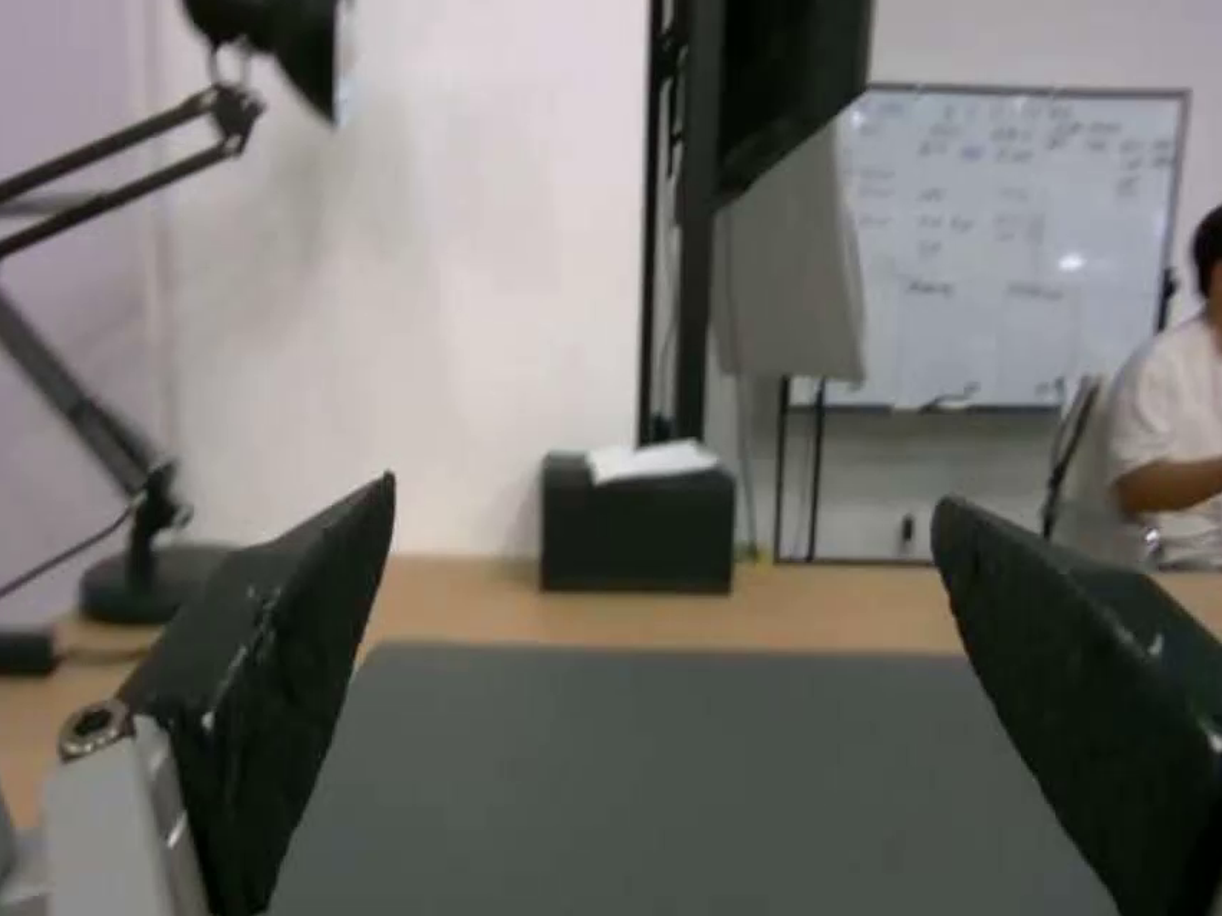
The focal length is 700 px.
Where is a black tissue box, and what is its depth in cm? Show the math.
Pixel: (636, 520)
Endpoints: (541, 515), (736, 518)
Size in pixels = √((736 - 541)² + (518 - 515)²) = 195 px
Actual size ≈ 20.4 cm
Depth = focal length × actual size / size in pixels = 700 × 20.4 / 195 = 73.2 cm
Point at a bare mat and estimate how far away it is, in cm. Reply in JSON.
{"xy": [667, 804], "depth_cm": 40.2}
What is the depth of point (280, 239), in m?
0.788
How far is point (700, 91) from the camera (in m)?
0.896
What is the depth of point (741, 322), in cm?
204.5
